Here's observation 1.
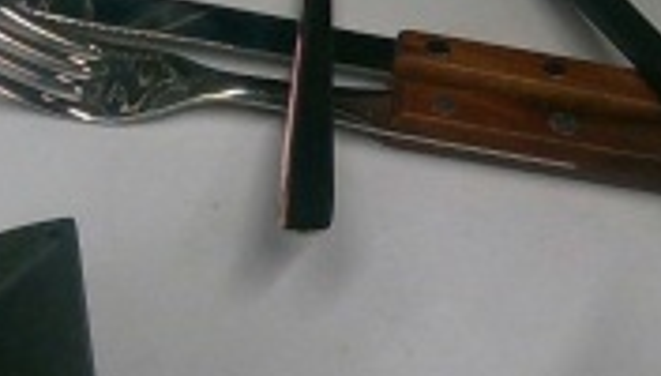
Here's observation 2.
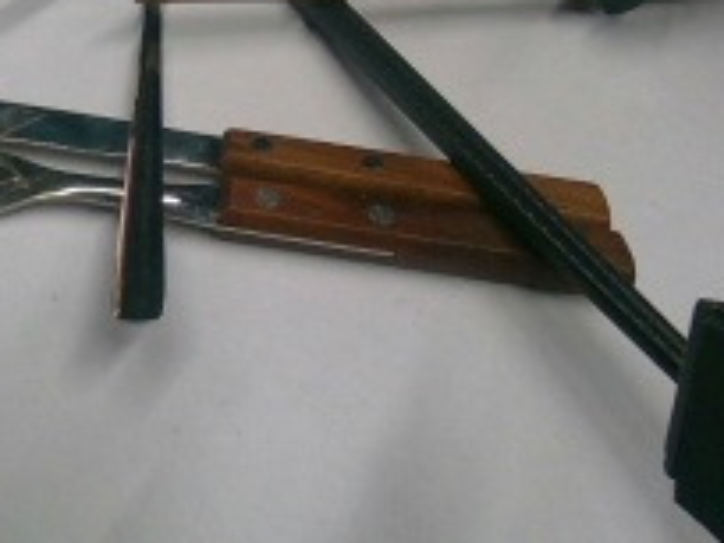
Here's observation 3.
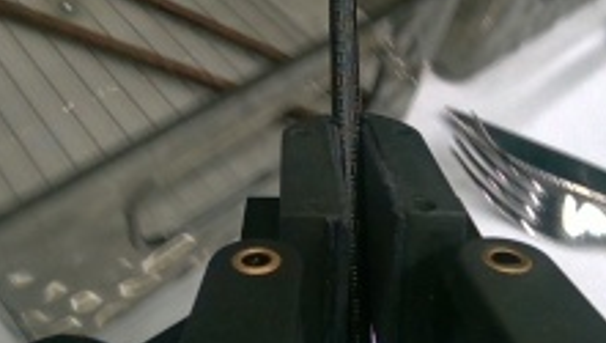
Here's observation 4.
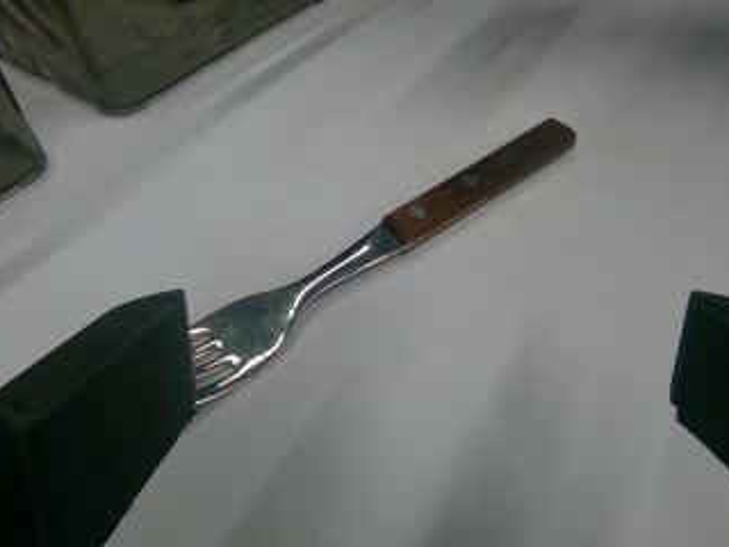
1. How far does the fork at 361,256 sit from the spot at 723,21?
approx. 31.5 cm
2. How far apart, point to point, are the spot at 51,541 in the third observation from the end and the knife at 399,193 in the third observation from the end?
approx. 11.0 cm
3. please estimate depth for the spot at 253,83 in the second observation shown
approx. 21.9 cm
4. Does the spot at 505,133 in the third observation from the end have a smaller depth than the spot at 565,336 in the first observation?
no
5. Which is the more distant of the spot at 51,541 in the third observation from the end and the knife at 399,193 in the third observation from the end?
the knife at 399,193 in the third observation from the end
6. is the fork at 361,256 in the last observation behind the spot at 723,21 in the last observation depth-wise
no
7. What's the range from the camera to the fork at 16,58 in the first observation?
approx. 18.1 cm
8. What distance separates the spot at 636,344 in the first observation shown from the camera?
approx. 15.2 cm
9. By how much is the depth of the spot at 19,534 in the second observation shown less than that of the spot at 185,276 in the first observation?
3.2 cm
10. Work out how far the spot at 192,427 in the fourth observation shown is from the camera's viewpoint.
approx. 12.8 cm
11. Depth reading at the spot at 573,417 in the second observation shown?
approx. 17.2 cm
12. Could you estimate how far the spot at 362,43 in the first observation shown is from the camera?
approx. 19.1 cm
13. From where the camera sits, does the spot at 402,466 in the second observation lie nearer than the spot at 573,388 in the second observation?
yes
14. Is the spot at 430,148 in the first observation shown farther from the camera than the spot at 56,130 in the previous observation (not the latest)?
no
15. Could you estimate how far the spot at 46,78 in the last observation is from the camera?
approx. 21.0 cm
